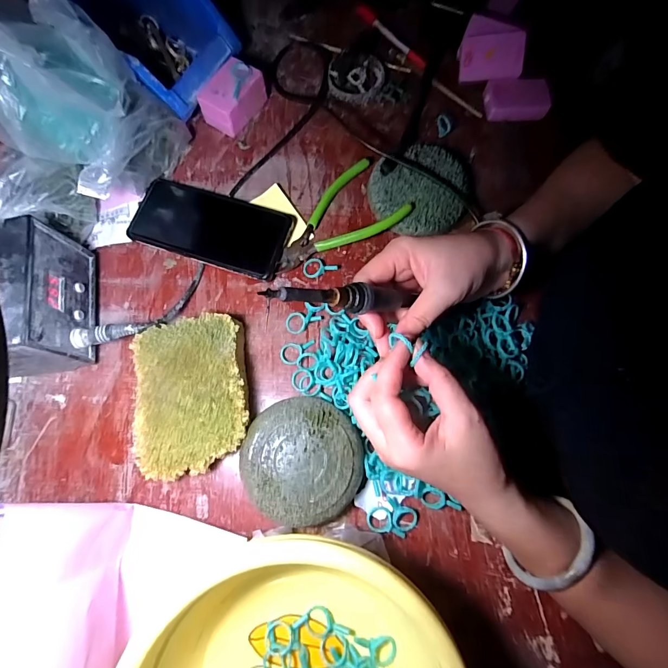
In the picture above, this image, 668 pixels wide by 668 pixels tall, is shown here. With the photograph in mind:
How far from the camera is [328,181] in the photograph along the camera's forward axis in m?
0.43

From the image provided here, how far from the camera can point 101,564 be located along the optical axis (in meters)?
0.29

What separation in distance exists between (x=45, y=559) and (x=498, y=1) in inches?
28.80

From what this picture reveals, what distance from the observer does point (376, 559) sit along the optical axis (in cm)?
25.3

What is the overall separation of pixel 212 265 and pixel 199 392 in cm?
14.0

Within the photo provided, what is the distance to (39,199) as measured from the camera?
363 millimetres

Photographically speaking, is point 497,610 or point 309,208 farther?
point 309,208

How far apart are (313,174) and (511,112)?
0.787ft

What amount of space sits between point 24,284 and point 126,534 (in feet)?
0.72

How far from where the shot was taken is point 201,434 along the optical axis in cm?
32.5

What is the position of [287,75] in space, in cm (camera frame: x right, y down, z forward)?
(-5.8, -31.8, 46.8)

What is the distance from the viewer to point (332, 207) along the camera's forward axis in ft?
1.38

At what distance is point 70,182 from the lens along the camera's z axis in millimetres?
377

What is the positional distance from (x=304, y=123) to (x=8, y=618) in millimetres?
489

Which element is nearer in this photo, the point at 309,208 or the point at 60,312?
the point at 60,312

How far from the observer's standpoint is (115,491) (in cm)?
34.5

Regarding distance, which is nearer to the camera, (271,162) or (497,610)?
(497,610)

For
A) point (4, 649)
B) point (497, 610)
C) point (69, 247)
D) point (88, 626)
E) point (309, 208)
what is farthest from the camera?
point (309, 208)

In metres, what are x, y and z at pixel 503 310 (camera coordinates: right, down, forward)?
(0.167, -0.023, 0.374)

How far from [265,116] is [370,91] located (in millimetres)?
126

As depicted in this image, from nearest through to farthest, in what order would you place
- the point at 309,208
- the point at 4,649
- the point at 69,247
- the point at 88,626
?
1. the point at 4,649
2. the point at 88,626
3. the point at 69,247
4. the point at 309,208

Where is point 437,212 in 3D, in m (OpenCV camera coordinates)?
(0.107, -0.126, 0.395)

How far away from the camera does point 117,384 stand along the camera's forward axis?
370mm
